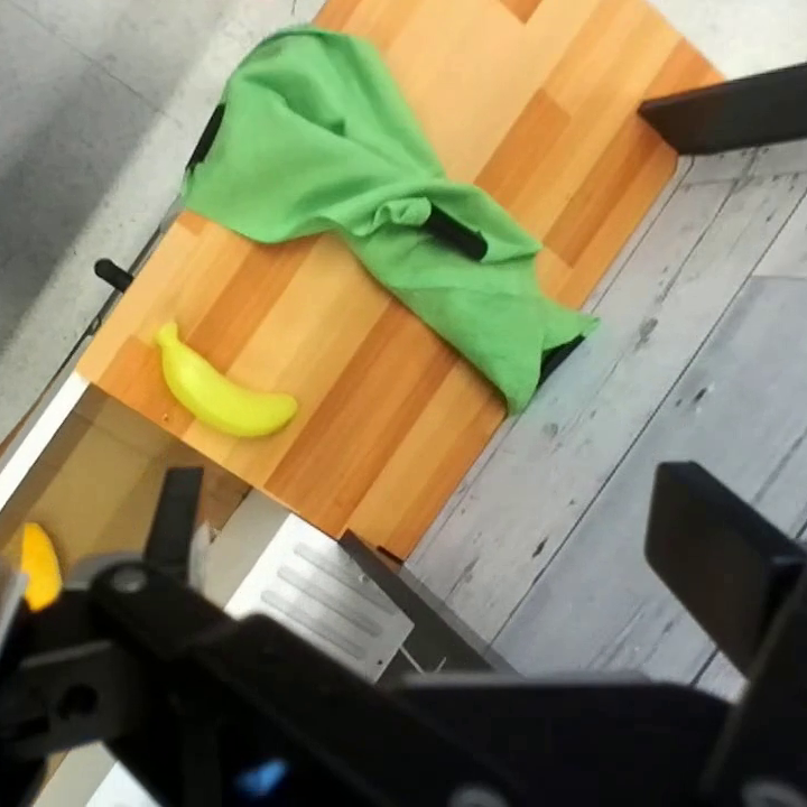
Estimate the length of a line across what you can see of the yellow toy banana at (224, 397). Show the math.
True size ≈ 8.3 cm
Edge pixels: (159, 357), (279, 431)
Size in pixels = √((279 − 159)² + (431 − 357)²) = 141 px
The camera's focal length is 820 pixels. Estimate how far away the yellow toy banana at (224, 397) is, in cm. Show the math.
Depth = focal length × true size / size in pixels = 820 × 8.3 / 141 = 48.3 cm
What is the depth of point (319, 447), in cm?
51.6
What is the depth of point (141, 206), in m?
1.02
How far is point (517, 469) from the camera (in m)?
0.50
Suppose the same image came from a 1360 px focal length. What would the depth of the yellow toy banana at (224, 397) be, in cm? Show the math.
Depth = focal length × true size / size in pixels = 1360 × 8.3 / 141 = 80.1 cm
